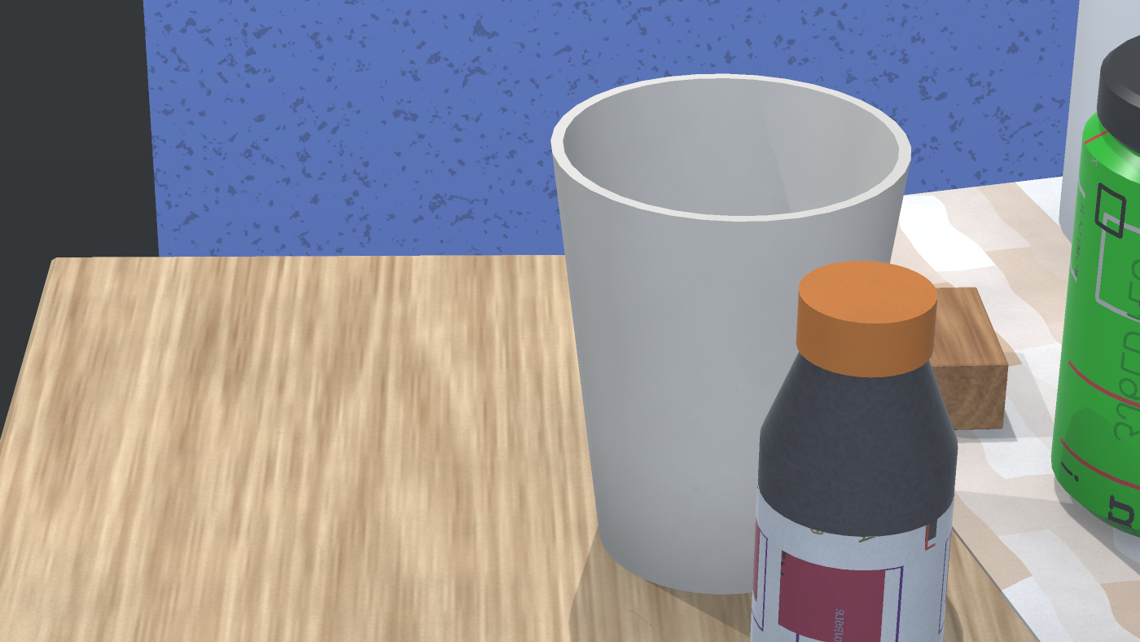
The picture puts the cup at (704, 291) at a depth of 69.5 cm.
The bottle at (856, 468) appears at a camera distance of 63.0 cm.
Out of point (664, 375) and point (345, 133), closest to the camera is point (664, 375).
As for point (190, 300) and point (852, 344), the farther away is point (190, 300).
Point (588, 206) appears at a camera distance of 70.2 cm.
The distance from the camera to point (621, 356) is 71.7 cm.
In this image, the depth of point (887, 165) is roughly 73.2 cm.
